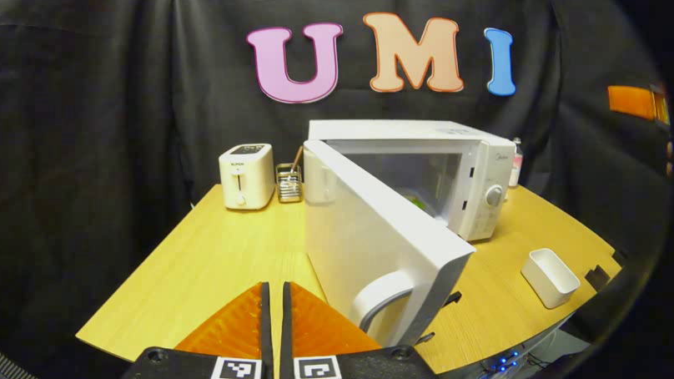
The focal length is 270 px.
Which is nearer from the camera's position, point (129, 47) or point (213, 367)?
point (213, 367)

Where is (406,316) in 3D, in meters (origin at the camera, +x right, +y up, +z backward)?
(0.048, -0.090, -0.148)

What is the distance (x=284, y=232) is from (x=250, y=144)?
1.187 feet

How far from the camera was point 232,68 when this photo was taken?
27.94 inches

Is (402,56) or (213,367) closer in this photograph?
(213,367)

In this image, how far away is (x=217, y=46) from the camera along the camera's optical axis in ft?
2.199

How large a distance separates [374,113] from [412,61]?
0.237m

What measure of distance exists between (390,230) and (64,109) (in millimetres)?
623

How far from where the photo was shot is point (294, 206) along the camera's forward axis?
69.5cm

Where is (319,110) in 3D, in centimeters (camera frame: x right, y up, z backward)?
(-4.9, 27.4, -78.8)

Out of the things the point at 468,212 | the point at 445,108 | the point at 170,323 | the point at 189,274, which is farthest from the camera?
the point at 445,108

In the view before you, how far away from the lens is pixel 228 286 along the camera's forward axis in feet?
1.272

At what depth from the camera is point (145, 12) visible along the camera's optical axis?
0.472m

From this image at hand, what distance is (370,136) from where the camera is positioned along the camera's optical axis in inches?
17.14

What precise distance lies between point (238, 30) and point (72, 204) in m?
0.742

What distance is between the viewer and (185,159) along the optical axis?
0.781 metres

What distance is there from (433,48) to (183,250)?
0.949 meters

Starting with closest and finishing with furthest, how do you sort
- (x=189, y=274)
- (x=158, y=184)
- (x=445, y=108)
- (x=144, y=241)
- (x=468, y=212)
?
(x=189, y=274) → (x=468, y=212) → (x=144, y=241) → (x=158, y=184) → (x=445, y=108)

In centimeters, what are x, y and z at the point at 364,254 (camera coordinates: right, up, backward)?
(2.4, -6.0, -21.3)

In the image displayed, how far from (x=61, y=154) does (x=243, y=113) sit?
56.3cm

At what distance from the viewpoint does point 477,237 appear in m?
0.518

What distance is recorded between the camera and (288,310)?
11.3 centimetres

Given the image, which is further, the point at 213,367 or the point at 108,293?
the point at 108,293
